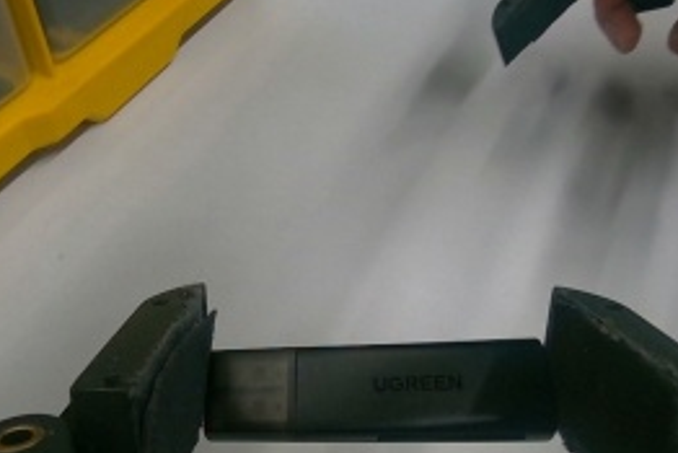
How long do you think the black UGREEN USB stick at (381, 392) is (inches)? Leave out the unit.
2.1
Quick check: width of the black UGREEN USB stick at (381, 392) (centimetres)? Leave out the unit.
1.4
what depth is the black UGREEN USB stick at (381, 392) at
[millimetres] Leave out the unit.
85
